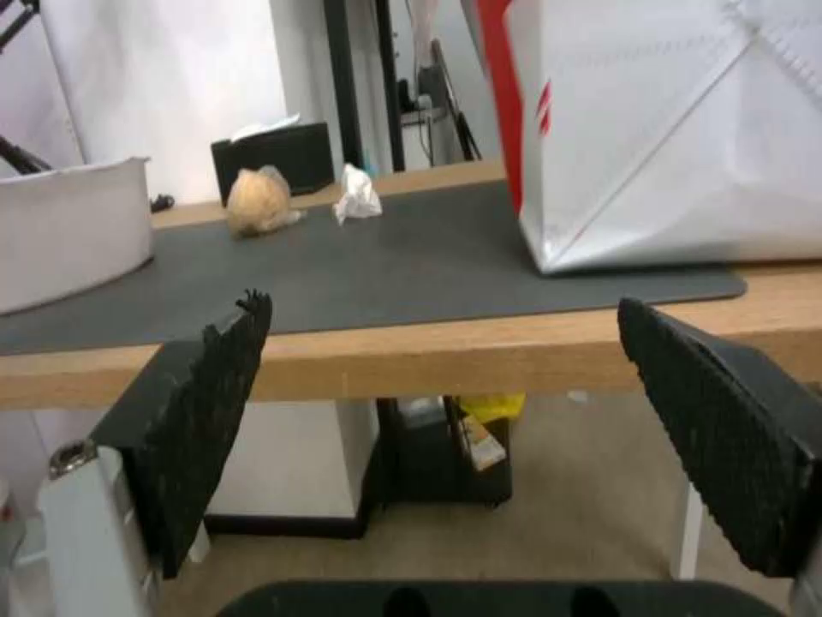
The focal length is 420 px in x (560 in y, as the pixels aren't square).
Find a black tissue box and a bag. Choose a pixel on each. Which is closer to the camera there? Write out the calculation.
Black tissue box: pixel (298, 151), depth ≈ 78.9 cm
Bag: pixel (660, 121), depth ≈ 23.6 cm
Compare the depths: 23.6 < 78.9
Answer: bag
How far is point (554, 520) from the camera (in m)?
1.127
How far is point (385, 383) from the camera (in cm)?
24.6
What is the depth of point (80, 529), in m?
0.061
